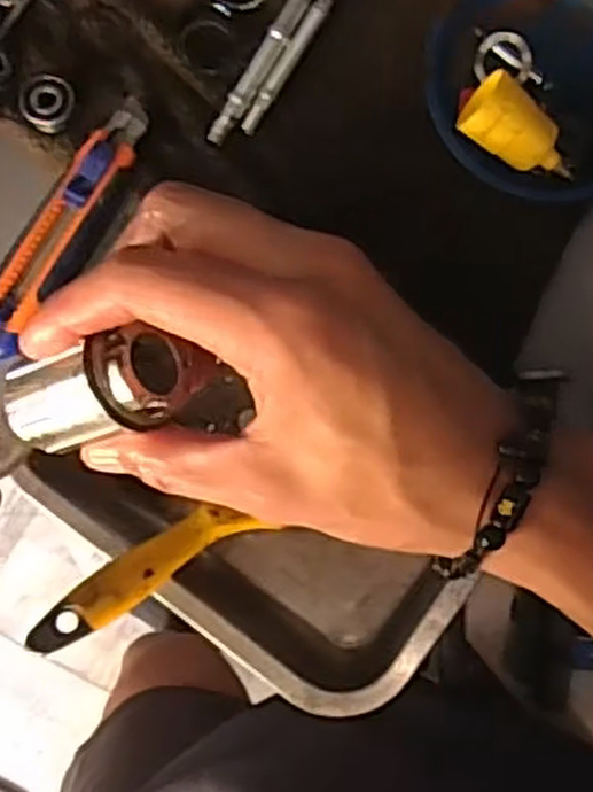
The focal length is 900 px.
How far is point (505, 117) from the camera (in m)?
0.496
